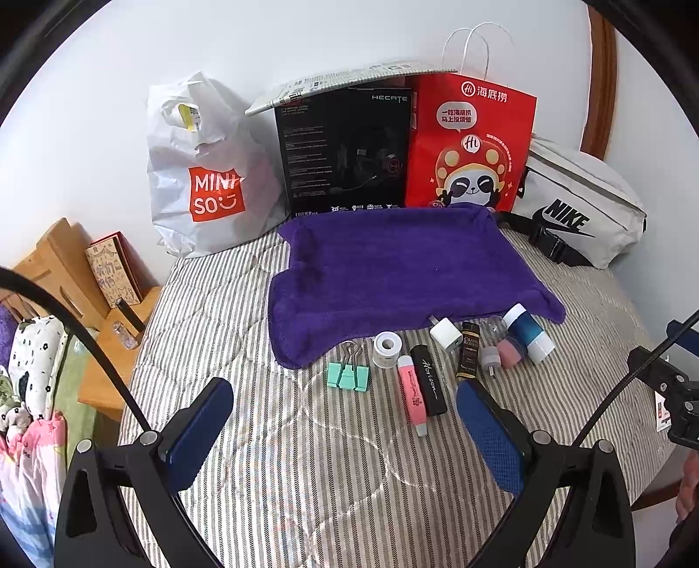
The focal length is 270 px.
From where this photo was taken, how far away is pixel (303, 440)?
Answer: 9.1 in
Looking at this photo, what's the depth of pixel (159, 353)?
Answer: 11.7 in
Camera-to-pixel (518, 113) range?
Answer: 11.8 in
